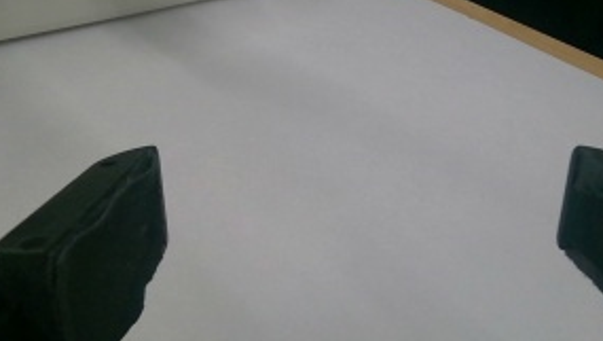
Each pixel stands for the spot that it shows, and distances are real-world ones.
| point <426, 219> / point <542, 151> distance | 115 mm |
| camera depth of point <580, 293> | 214 mm |
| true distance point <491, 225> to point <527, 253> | 21 mm |
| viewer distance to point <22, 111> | 257 mm |
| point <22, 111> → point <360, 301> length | 208 mm |
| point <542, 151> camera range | 293 mm |
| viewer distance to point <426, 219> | 236 mm |
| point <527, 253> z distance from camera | 228 mm |
